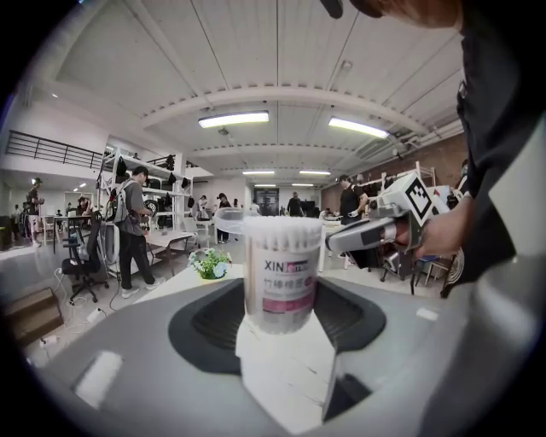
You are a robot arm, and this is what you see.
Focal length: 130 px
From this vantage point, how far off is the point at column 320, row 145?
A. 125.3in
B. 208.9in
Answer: A
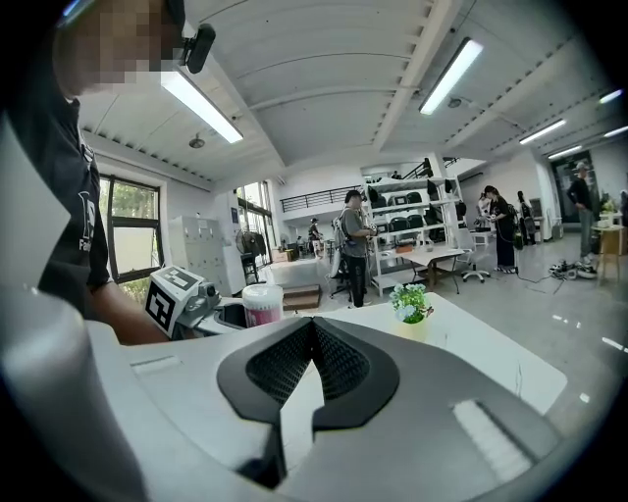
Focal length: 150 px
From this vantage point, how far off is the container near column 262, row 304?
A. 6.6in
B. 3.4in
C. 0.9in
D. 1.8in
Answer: A
